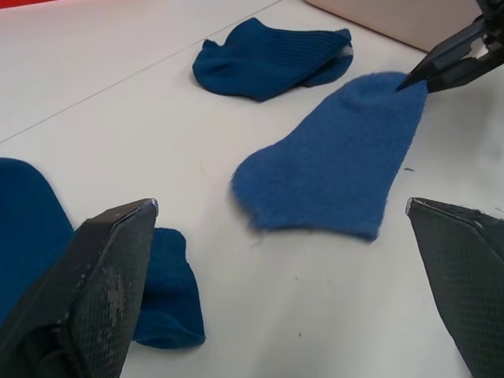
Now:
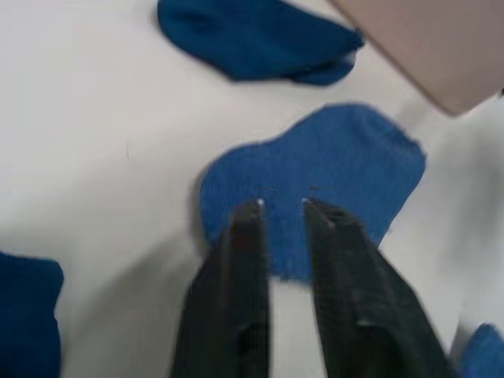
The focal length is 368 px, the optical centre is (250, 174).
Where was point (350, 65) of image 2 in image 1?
[350, 57]
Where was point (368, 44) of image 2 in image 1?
[368, 33]
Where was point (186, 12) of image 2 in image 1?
[212, 66]
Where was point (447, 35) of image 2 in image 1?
[429, 1]
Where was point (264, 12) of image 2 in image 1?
[267, 45]
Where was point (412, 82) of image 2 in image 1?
[416, 49]
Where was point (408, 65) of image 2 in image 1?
[407, 37]
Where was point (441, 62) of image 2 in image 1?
[433, 24]
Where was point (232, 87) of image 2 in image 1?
[259, 106]
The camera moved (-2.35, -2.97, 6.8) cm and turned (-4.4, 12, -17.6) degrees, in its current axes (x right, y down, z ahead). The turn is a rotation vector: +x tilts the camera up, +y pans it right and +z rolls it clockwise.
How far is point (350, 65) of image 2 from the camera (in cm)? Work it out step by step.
Match in image 1: (350, 57)
Lens distortion: small
Corrected for the turn = (350, 57) rotated by (4.4, -12, 17.6) degrees = (307, 55)
Disparity in x = 307 - 350 = -43 px
Pixels from centre = 307 - 250 = 57 px
Depth = (focal length × move right - pixels from centre × move ahead) / disparity = (368 × (-2.35) - 57 × 6.8) / (-43) = (-864.8 - 387.6) / (-43) = -1252.4 / (-43) = 29.1 cm
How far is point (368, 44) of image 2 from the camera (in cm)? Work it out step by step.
Match in image 1: (368, 33)
Lens distortion: small
Corrected for the turn = (368, 33) rotated by (4.4, -12, 17.6) degrees = (330, 39)
Disparity in x = 330 - 368 = -38 px
Pixels from centre = 330 - 250 = 80 px
Depth = (focal length × move right - pixels from centre × move ahead) / disparity = (368 × (-2.35) - 80 × 6.8) / (-38) = (-864.8 - 544) / (-38) = -1408.8 / (-38) = 37.1 cm
